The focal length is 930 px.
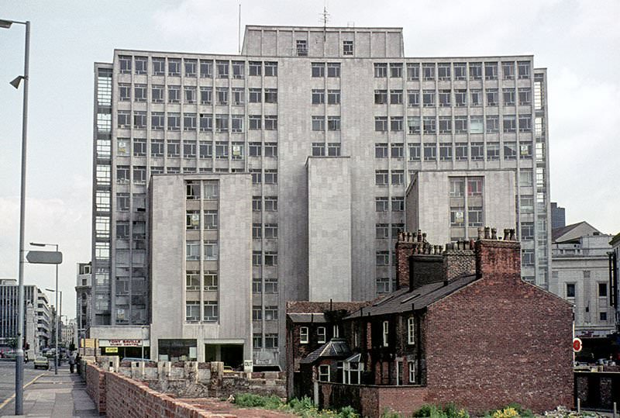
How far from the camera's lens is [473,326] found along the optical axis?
5112 cm

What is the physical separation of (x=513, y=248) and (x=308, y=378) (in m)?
23.5

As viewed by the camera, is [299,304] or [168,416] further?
[299,304]

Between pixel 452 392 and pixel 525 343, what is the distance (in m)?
5.10

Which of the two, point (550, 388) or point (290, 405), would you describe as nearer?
point (550, 388)

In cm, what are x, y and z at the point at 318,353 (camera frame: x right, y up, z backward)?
(66, -1066, -6869)

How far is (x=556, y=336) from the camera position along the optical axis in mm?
52344

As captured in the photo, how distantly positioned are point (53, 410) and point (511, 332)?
25701mm

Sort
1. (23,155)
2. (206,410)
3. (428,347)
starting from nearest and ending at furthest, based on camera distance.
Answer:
(206,410)
(23,155)
(428,347)

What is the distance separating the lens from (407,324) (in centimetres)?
5453

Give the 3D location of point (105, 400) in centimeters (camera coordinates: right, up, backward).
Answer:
(-805, -754, -3659)

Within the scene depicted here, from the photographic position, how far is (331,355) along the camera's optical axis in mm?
67688

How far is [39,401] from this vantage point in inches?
1737

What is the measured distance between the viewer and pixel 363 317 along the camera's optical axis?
210ft

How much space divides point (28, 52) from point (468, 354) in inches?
1166

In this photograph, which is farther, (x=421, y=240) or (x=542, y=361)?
(x=421, y=240)

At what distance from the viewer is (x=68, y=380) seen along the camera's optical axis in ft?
236

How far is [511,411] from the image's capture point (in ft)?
158

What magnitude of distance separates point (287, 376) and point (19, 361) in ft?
153

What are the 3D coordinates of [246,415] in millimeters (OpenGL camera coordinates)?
(-4183, -13486, -60750)

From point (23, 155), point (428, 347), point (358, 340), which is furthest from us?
point (358, 340)

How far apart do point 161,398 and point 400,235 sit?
52215mm

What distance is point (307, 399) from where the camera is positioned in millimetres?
65438
